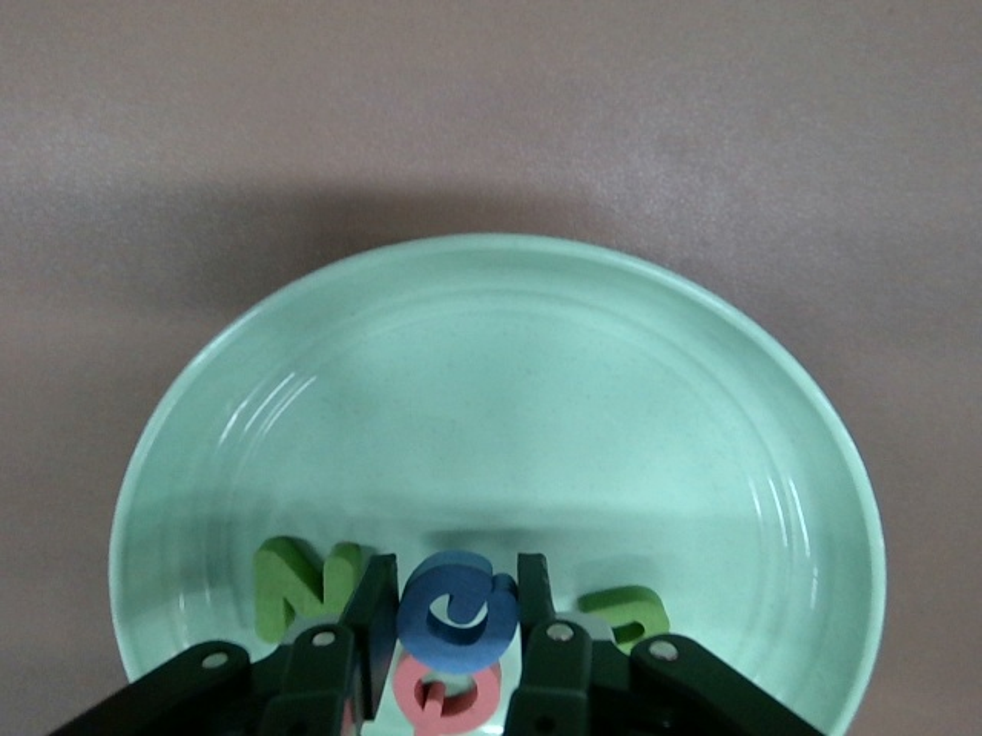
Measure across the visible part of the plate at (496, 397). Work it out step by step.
True span ≈ 17.6 cm
Edge pixels: (141, 441), (873, 499)
Span in the image = √((873 - 141)² + (499 - 441)²) = 734 px
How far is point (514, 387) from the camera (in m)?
0.16
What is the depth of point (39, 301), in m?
0.16
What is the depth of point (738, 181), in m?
0.15
